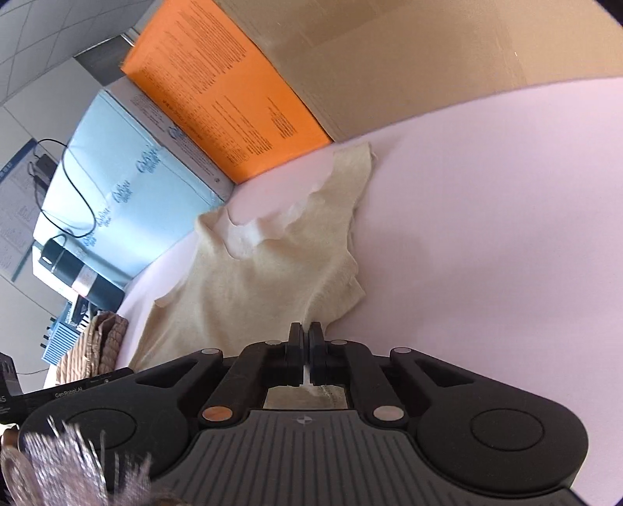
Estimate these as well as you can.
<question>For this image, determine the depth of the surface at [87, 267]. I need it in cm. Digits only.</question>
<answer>50.0</answer>
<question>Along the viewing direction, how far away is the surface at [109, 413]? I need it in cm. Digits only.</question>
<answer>5.0</answer>
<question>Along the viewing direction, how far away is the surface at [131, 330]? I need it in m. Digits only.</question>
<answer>0.416</answer>
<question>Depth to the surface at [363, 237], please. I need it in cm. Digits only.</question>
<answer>21.3</answer>
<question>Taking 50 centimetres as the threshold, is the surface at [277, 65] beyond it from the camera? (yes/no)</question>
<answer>No.</answer>
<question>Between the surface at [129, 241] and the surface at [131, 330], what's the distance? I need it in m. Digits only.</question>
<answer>0.180</answer>
